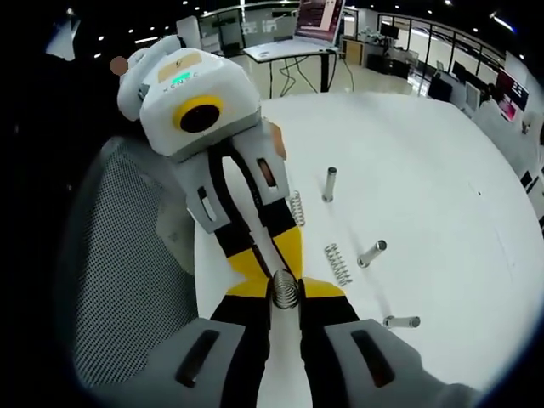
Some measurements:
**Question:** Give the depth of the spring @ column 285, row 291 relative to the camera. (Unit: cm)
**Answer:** 10.8 centimeters

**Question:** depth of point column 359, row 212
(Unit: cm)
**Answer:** 24.3 centimeters

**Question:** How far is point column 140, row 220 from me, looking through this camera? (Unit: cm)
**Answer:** 19.5 centimeters

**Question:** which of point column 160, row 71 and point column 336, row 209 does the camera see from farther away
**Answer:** point column 336, row 209

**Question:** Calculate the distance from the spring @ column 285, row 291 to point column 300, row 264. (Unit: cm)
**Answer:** 3.0 centimeters

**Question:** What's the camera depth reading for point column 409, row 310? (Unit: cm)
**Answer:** 14.9 centimeters

